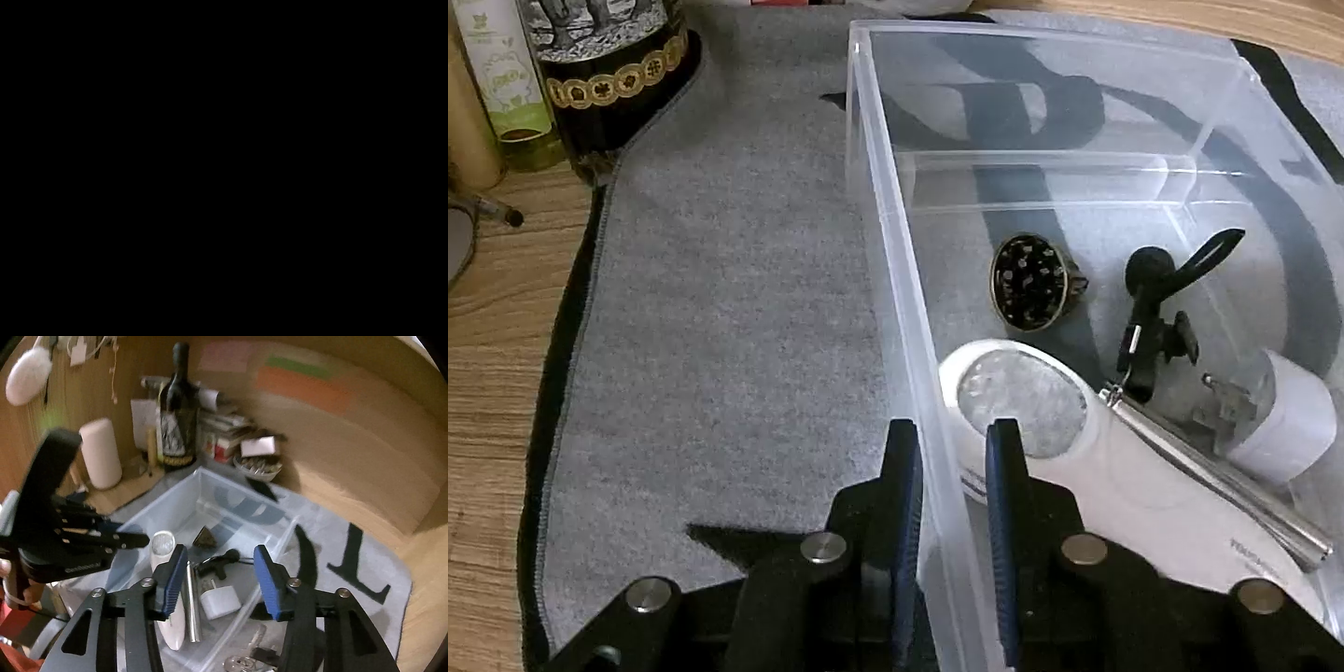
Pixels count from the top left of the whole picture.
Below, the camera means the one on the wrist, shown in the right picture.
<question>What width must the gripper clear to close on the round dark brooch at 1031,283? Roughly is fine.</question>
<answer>3 cm.</answer>
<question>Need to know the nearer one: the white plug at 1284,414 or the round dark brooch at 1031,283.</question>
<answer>The white plug.</answer>
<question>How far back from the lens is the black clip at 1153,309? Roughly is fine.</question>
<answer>19 cm.</answer>
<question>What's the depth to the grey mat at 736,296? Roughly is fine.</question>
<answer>20 cm.</answer>
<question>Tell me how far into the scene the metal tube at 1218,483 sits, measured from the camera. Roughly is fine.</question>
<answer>15 cm.</answer>
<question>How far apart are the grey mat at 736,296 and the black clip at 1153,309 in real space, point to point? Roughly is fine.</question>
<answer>15 cm.</answer>
